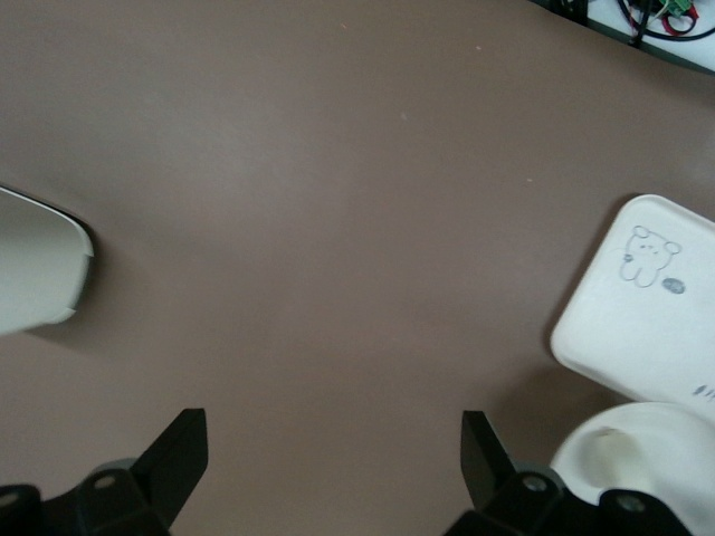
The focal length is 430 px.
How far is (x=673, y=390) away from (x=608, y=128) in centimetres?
32.1

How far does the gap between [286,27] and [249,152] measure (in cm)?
14.8

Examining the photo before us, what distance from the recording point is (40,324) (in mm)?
533

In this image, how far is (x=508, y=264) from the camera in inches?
20.14

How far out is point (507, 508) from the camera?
0.095 m

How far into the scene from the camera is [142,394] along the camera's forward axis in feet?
1.763

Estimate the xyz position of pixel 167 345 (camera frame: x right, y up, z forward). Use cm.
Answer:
(-23.9, -9.0, 53.1)

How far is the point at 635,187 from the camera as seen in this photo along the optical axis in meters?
0.500

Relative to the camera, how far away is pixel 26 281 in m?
0.436

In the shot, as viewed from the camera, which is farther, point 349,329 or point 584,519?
point 349,329

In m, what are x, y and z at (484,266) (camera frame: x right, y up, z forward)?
(0.146, 0.008, 0.512)

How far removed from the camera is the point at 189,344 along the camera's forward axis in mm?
530

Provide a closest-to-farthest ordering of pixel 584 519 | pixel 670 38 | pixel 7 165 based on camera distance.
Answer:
1. pixel 584 519
2. pixel 670 38
3. pixel 7 165

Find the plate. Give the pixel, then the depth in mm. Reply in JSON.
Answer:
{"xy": [626, 459], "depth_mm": 516}

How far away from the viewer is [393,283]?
51.7 cm

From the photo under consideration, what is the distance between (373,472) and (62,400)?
40.3cm

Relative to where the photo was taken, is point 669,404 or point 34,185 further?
point 34,185

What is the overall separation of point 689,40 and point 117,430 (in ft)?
2.678
